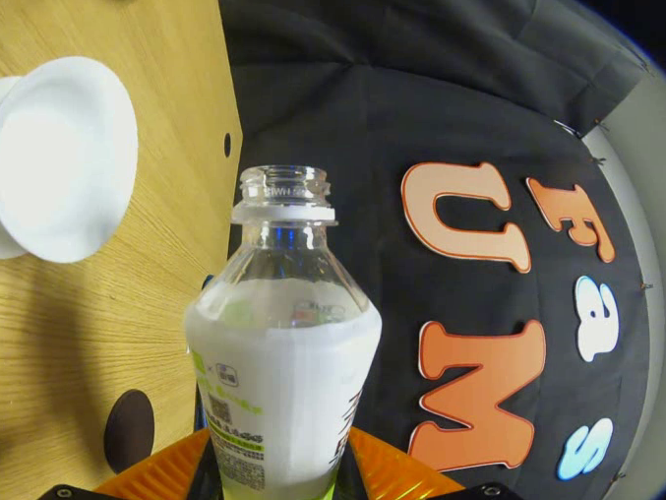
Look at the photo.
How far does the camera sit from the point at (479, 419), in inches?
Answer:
about 17.5 inches
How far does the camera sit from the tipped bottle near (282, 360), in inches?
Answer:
about 2.6 inches
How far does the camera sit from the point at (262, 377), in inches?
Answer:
about 2.7 inches
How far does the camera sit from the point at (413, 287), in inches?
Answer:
about 21.9 inches
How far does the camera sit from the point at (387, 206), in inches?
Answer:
about 24.6 inches
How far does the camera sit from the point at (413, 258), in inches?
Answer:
about 22.9 inches
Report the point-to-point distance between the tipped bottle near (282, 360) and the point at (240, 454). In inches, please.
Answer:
about 1.8 inches
